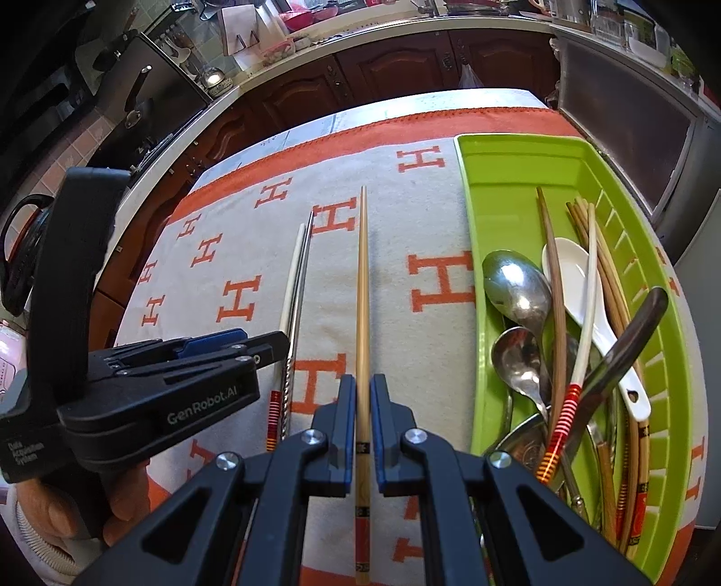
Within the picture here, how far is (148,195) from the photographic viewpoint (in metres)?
0.429

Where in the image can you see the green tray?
(478, 253)

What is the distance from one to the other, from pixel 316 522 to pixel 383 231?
0.689 ft

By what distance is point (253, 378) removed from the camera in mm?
104

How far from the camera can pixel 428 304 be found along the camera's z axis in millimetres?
169

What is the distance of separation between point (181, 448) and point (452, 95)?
1.822ft

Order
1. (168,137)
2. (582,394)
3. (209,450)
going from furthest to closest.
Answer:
(168,137)
(209,450)
(582,394)

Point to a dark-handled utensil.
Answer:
(631, 334)

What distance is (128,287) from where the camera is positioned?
15.88 inches

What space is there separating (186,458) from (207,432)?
0.037 m

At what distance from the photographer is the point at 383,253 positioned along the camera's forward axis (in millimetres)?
199

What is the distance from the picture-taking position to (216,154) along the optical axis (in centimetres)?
63.0

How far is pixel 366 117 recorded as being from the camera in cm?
34.0

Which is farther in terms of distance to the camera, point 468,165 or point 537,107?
point 537,107

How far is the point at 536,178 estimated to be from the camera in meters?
0.175

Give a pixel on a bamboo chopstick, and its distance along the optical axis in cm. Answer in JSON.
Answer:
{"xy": [362, 289], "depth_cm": 15.1}

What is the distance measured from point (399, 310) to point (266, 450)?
0.127 metres

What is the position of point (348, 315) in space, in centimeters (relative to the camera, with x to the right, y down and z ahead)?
(-0.9, 0.3, 18.5)

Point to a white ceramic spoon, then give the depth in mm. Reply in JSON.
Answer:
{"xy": [581, 280], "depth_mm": 126}

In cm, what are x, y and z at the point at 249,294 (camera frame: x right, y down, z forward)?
(-9.8, -1.5, 22.9)

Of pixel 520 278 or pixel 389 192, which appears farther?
pixel 389 192
